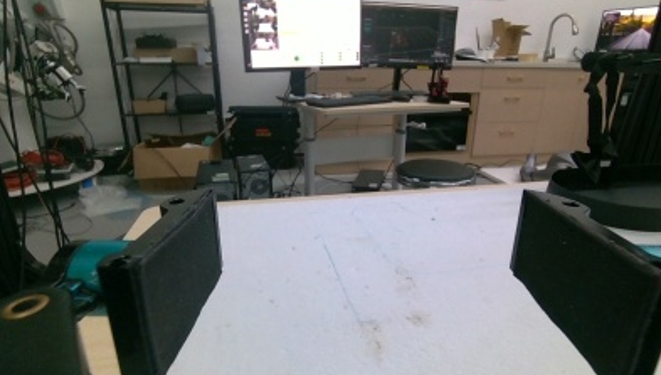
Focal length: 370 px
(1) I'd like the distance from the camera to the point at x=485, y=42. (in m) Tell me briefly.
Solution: The point at x=485, y=42 appears at a camera distance of 3.213 m.
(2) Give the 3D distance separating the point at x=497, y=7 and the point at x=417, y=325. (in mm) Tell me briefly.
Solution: The point at x=497, y=7 and the point at x=417, y=325 are 3594 mm apart.
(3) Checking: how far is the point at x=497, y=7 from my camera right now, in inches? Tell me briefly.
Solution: The camera sees the point at x=497, y=7 at a depth of 123.8 in.
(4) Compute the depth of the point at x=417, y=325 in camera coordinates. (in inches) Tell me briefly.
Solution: The point at x=417, y=325 appears at a camera distance of 10.5 in.
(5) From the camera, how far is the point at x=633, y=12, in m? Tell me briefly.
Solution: From the viewpoint of this photo, the point at x=633, y=12 is 3.175 m away.
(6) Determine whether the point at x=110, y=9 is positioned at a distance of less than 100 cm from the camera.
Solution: no
